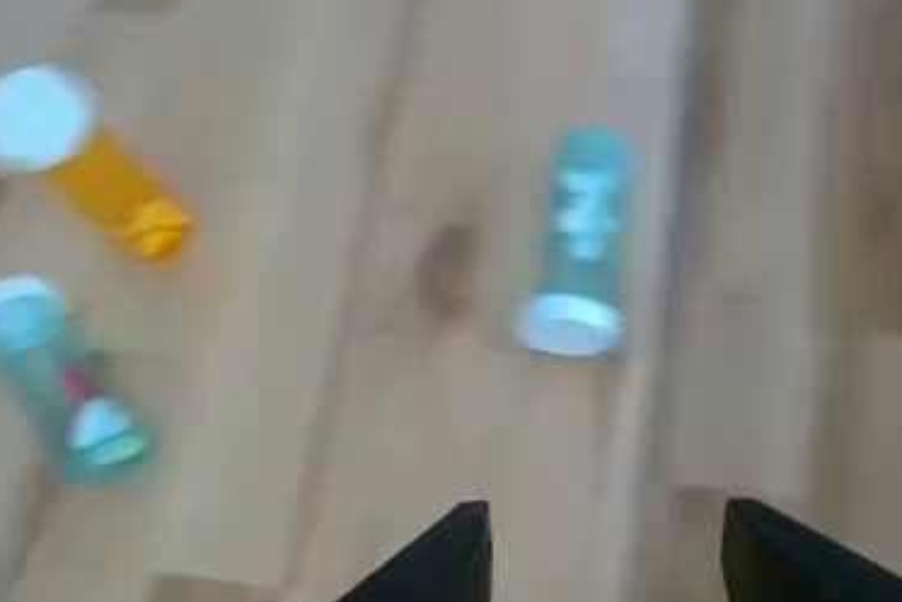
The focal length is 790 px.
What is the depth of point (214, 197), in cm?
25.5
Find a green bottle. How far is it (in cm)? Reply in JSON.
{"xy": [97, 443], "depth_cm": 22.5}
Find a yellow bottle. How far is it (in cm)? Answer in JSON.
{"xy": [42, 134], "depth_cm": 19.3}
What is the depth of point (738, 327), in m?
0.226
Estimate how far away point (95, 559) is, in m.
0.223
